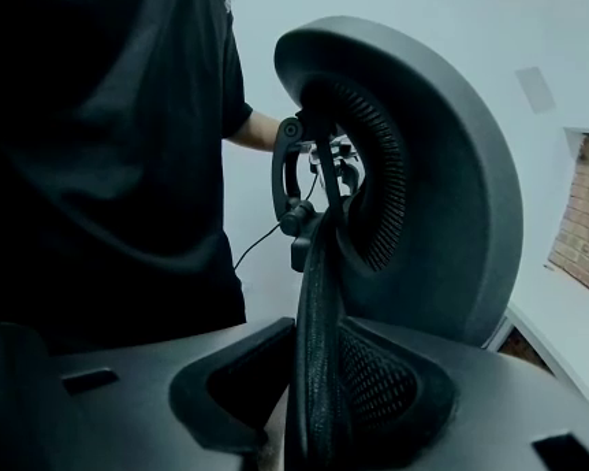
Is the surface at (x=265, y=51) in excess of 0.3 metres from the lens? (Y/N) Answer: Y
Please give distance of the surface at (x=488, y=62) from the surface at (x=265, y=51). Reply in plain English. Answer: Somewhere around 0.994 metres.
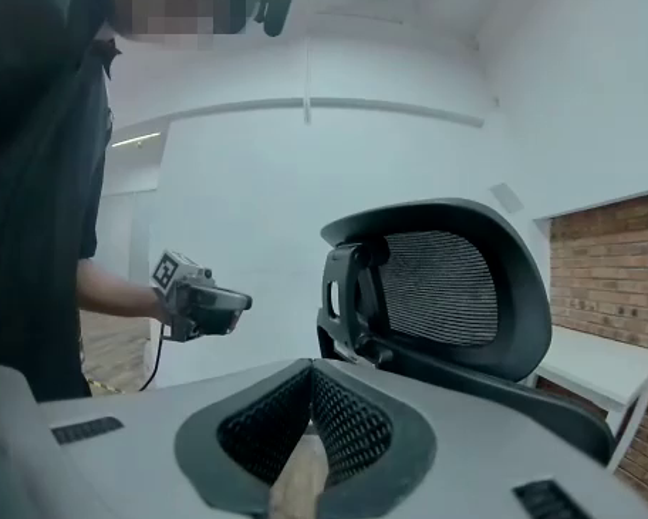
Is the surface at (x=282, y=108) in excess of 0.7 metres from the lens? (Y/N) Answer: Y
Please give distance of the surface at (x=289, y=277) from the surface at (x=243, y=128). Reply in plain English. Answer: Somewhere around 1.006 metres.
